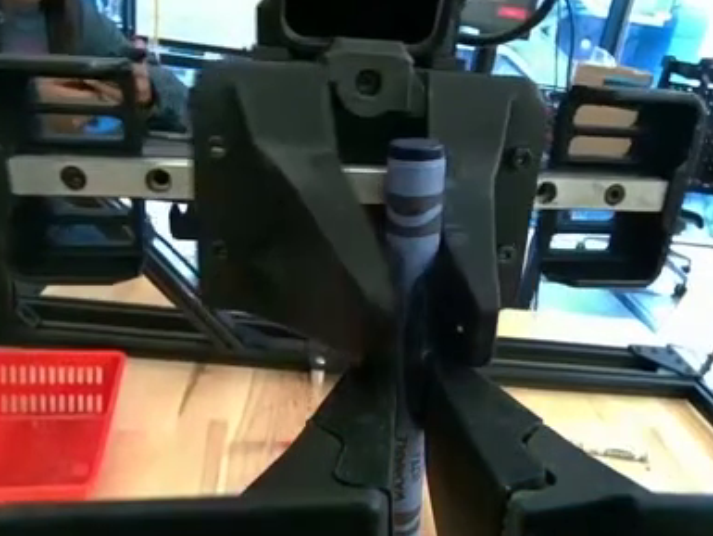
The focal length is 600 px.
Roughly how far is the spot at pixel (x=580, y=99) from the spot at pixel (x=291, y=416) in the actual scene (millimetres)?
About 437 mm.
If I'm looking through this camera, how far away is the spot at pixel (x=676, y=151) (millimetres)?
About 165 mm.
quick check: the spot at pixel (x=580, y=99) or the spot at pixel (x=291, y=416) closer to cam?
The spot at pixel (x=580, y=99).
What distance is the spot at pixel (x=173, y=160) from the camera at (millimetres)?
About 147 mm.
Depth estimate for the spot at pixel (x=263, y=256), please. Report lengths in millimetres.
About 130 mm.
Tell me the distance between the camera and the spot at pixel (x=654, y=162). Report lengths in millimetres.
About 170 mm.
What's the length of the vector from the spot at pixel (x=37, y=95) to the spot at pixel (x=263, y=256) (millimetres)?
About 74 mm.
